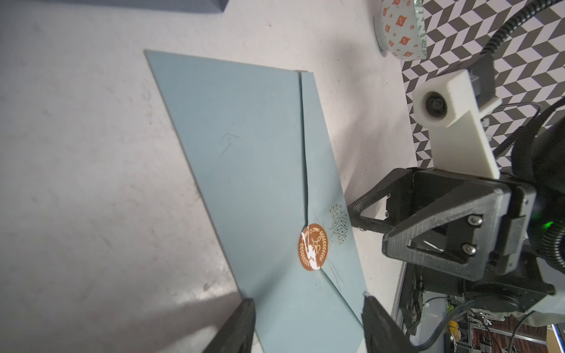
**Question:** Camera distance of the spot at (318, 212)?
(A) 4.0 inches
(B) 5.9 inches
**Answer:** (B)

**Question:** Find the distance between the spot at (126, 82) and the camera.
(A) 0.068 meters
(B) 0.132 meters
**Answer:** (A)

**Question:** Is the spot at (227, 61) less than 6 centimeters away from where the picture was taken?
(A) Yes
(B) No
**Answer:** (B)

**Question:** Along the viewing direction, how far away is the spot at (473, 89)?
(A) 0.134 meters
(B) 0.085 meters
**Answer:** (A)

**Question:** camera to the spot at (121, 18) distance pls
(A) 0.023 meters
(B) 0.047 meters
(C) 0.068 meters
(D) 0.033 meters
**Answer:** (C)

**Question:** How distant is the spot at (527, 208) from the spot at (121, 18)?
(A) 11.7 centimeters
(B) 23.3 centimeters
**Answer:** (B)

